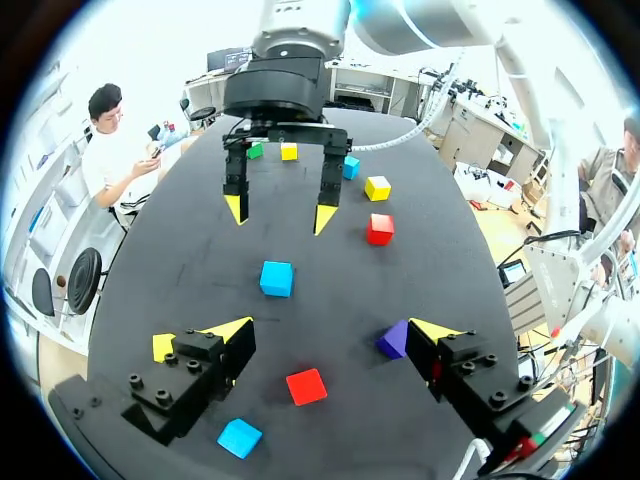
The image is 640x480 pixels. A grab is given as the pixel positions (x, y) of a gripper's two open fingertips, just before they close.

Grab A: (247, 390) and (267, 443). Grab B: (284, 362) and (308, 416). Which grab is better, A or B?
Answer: B

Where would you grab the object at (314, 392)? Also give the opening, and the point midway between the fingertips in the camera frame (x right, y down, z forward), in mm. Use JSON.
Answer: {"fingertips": [[282, 393], [331, 377]], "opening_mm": 53, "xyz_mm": [-22, 140, 174]}

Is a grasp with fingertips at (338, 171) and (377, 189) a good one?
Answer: No

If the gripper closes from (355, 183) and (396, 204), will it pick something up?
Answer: Yes

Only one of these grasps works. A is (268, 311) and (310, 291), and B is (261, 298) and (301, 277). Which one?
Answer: B

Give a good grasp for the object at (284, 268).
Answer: [[257, 281], [301, 285]]

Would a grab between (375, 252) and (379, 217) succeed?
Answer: Yes

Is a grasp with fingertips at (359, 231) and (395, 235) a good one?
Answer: Yes

